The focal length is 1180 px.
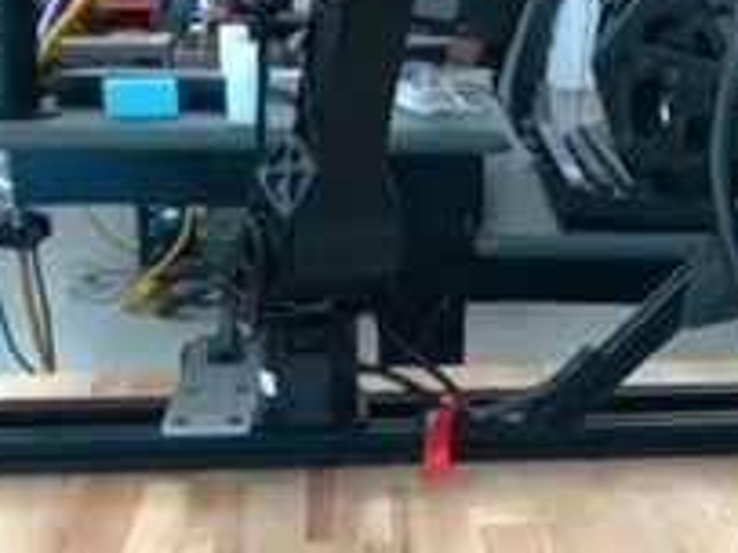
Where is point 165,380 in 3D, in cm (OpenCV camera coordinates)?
(-13.0, 6.9, 77.1)

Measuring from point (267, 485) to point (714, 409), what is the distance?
28.3 cm

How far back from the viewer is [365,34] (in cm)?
57.2

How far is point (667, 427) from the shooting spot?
2.229 feet

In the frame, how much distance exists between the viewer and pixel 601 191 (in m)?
1.02

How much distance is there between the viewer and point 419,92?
1.15 metres

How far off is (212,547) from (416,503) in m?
0.11

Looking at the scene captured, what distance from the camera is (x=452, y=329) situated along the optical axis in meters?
0.99

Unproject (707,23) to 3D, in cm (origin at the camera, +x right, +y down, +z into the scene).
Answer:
(9.6, -7.0, 33.8)

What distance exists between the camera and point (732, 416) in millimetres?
693

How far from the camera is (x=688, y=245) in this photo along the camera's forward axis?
3.160 ft

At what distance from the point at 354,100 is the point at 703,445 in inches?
11.35

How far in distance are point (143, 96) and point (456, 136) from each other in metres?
0.28

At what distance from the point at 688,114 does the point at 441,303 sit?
0.67m

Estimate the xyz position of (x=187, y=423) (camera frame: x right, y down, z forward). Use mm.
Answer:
(-104, 86, 684)

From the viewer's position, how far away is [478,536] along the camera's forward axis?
0.58 m

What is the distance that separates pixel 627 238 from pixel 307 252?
0.43 meters

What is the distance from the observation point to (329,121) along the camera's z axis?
1.947 feet
